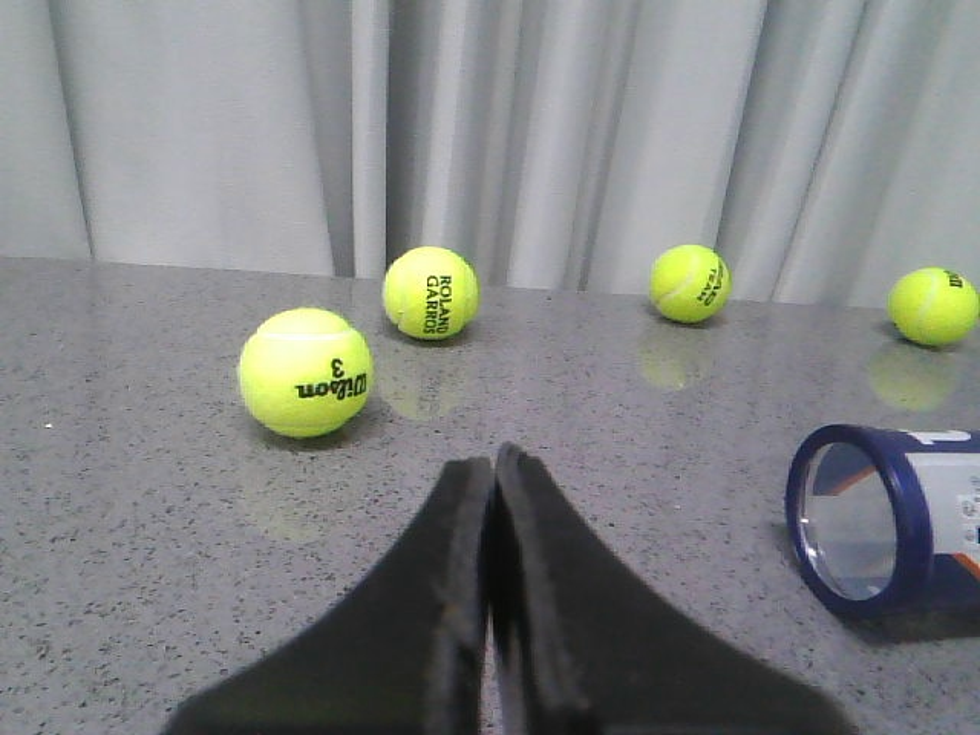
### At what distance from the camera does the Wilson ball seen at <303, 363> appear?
36.5 centimetres.

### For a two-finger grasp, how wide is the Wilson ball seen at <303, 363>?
6.5 centimetres.

